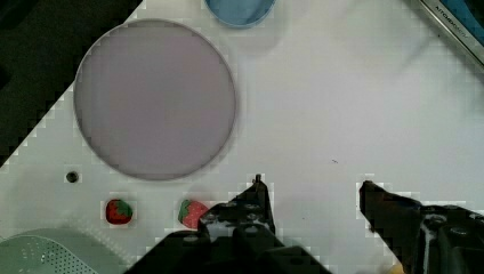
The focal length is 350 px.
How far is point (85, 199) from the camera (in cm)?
51.9
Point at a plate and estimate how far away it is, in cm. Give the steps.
Position in the image: (154, 99)
Opposite edges: (74, 99), (236, 99)
Span in the image = 236 - 74 = 162 px
Physical span ≈ 23.0 cm
Depth = focal length * physical span / span in the image = 350 * 23.0 / 162 = 49.7 cm
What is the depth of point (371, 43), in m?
0.539
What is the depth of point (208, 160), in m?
0.523
